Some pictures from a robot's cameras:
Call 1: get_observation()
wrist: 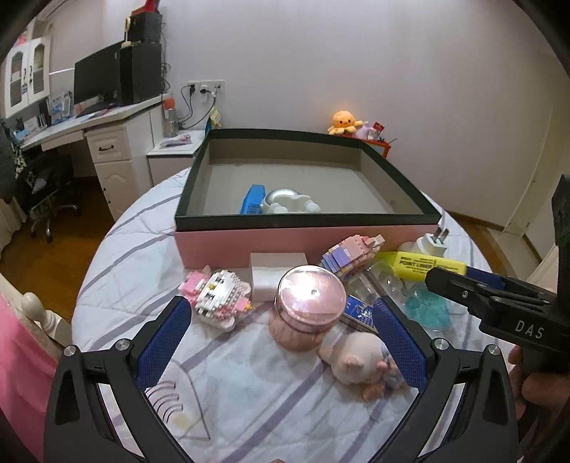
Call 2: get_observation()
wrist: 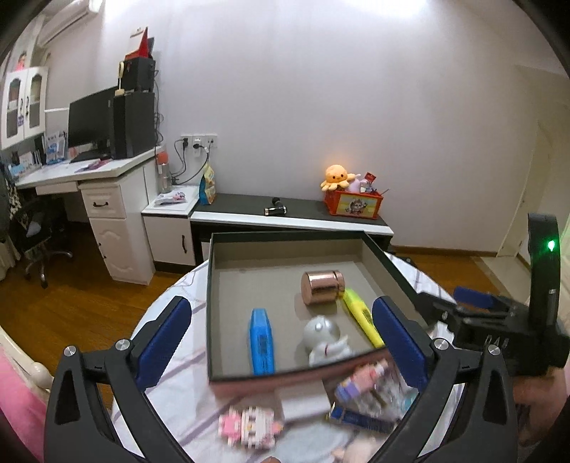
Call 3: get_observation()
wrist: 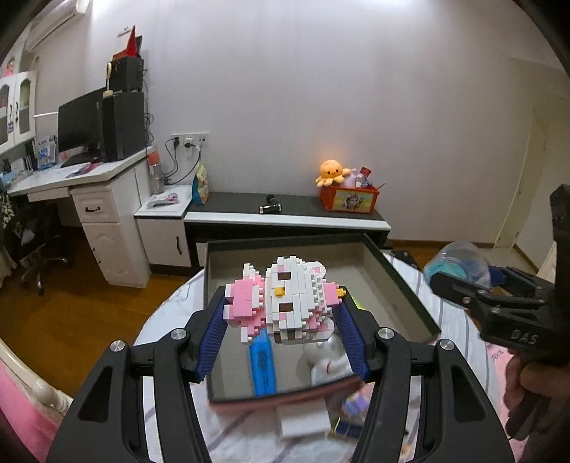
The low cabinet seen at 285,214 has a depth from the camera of 118.1 centimeters.
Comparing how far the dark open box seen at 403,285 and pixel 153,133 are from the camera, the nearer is the dark open box seen at 403,285.
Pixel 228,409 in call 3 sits 15.5 centimeters from the camera.
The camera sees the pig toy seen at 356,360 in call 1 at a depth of 11.4 centimeters.
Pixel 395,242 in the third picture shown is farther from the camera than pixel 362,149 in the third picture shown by 42.0 centimeters.
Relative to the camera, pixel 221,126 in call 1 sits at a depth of 127.6 centimeters.
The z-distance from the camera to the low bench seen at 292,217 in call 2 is 120.3 centimeters.
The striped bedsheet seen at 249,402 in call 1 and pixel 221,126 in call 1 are 146.5 centimeters apart.
